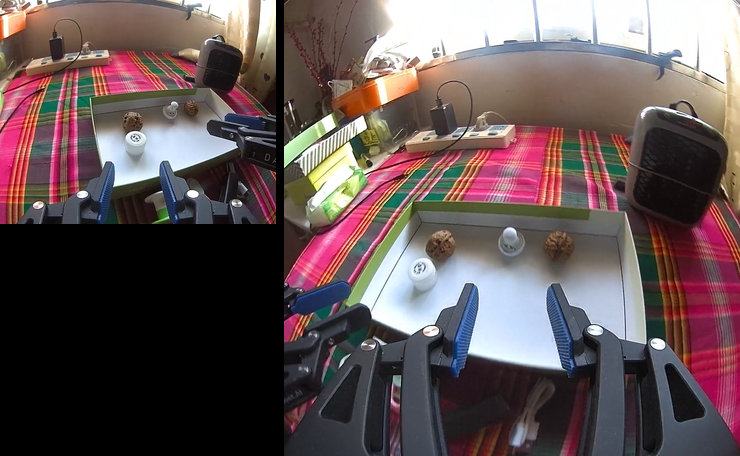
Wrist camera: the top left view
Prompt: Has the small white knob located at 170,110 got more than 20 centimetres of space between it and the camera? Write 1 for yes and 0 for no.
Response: 1

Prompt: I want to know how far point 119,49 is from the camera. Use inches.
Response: about 22.8 inches

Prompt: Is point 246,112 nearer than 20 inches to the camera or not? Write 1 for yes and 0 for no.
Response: 1

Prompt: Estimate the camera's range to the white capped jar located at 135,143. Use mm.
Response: about 182 millimetres

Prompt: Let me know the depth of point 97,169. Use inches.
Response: about 6.6 inches

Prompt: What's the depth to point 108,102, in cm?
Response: about 23.7 centimetres

